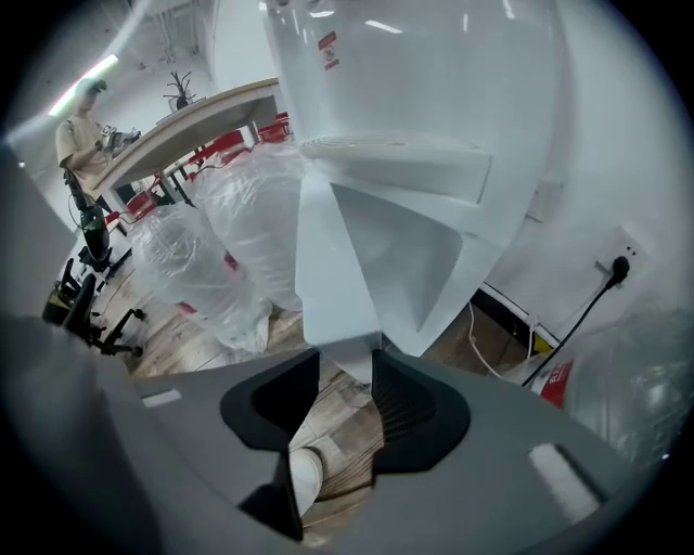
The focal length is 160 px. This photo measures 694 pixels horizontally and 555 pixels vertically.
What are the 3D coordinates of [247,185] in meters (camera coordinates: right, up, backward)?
(-0.182, 0.163, -0.256)

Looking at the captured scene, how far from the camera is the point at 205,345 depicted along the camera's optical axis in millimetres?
501

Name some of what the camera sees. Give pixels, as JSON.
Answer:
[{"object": "black plug", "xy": [620, 268]}]

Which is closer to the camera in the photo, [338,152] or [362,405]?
[338,152]

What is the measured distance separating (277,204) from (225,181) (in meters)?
0.109

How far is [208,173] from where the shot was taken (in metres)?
0.220

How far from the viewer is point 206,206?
0.831 ft

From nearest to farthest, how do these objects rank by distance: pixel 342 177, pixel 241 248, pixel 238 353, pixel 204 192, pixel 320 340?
1. pixel 320 340
2. pixel 342 177
3. pixel 204 192
4. pixel 241 248
5. pixel 238 353

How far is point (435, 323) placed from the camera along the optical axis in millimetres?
214

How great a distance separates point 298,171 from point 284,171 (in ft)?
0.090

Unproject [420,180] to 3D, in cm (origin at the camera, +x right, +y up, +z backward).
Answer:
(5.0, 6.3, -9.7)

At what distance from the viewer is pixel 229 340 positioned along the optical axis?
488 mm

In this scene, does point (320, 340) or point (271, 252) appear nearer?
point (320, 340)

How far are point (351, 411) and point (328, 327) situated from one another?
400 millimetres

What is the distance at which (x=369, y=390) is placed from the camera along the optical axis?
0.359 meters

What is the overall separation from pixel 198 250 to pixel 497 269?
0.736 meters

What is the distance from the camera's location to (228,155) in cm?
24.0

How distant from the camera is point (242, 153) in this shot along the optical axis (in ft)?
0.772
